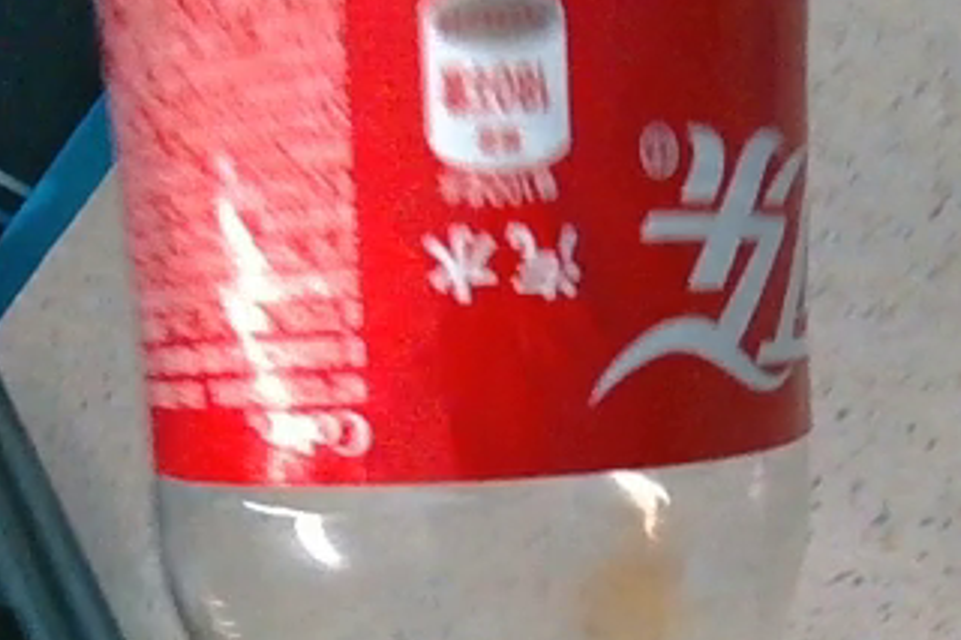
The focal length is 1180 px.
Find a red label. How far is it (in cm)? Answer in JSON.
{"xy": [463, 130], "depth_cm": 8.5}
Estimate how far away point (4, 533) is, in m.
0.495
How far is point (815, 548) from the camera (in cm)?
28.4
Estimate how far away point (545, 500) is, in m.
0.090
